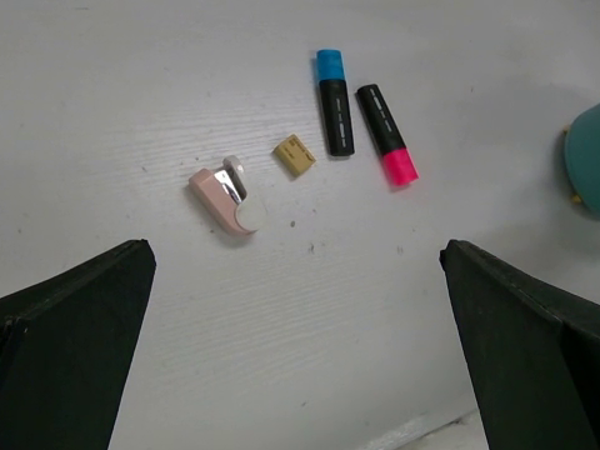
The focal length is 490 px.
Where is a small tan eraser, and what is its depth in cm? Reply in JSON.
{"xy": [290, 151], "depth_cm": 43.2}
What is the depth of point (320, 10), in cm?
49.8
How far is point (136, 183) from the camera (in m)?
0.385
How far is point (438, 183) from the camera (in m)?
0.500
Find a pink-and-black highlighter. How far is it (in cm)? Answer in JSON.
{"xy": [401, 171], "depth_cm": 47.0}
